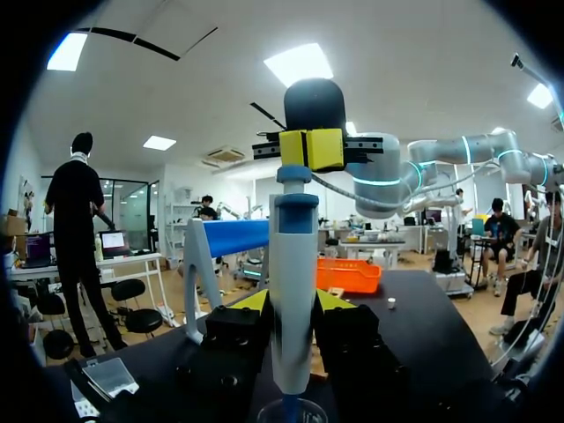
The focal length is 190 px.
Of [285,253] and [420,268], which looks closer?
[285,253]

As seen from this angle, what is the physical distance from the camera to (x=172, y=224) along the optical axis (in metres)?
3.782

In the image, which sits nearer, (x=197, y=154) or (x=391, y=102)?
(x=391, y=102)

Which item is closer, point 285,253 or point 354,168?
point 285,253

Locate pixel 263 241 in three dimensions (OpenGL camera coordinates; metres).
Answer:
(-0.065, -0.052, -0.451)

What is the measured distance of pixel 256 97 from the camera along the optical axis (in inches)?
81.42

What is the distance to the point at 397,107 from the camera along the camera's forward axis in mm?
2101

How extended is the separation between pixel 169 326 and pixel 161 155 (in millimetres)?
3803

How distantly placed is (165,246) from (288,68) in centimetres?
455.6

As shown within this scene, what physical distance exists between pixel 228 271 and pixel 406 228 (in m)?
4.504

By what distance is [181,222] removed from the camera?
4.108m

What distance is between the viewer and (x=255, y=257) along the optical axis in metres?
3.206

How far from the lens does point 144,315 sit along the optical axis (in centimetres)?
89.2

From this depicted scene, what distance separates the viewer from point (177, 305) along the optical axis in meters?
1.838

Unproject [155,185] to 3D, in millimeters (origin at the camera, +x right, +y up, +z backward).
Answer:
(-3921, 1022, -4329)

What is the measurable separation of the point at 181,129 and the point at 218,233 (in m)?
3.259

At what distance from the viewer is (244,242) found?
383 mm

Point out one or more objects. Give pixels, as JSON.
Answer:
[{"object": "pipette", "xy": [293, 239]}]
